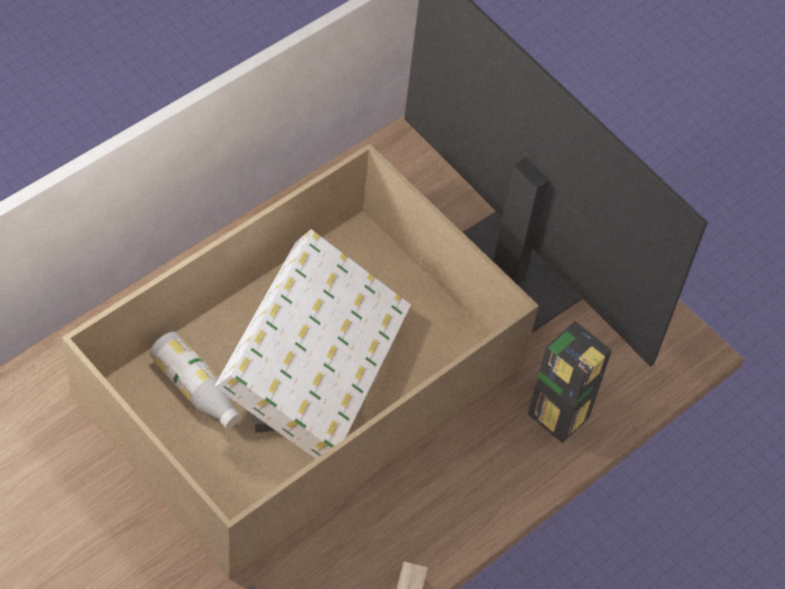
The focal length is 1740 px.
### What's the depth of the point at (103, 170) in this frame? (in meters)
Depth: 2.73 m.

### What distance is the monitor at (549, 179) from the camera at? (in meters)
Somewhere near 2.67 m.

### What's the distance from my viewpoint to the point at (573, 203)? (in meters)
Depth: 2.65 m.

### need distance the box at (568, 381) to the bottle at (193, 378)
(in meters)
I'd say 0.58 m.

### Is the box at (568, 381) in excess of 1.4 m from the lens? Write 1 for yes and 0 for no.
1

